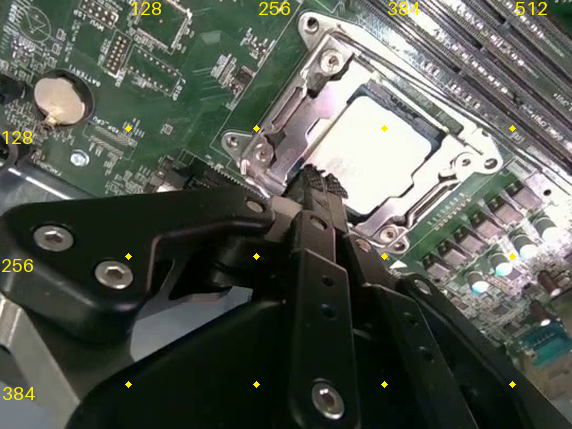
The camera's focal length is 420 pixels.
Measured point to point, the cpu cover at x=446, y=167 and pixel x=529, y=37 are 5cm apart.
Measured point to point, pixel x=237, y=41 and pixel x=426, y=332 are 12cm apart.
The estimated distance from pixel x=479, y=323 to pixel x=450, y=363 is 15cm.
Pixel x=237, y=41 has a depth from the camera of 15cm.
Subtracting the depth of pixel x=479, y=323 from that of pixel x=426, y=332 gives -14cm.
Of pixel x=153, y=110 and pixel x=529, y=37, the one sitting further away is pixel x=153, y=110.
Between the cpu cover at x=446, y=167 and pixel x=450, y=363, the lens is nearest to pixel x=450, y=363.
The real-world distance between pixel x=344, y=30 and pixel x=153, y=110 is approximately 8cm.
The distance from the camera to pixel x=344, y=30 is 15cm.
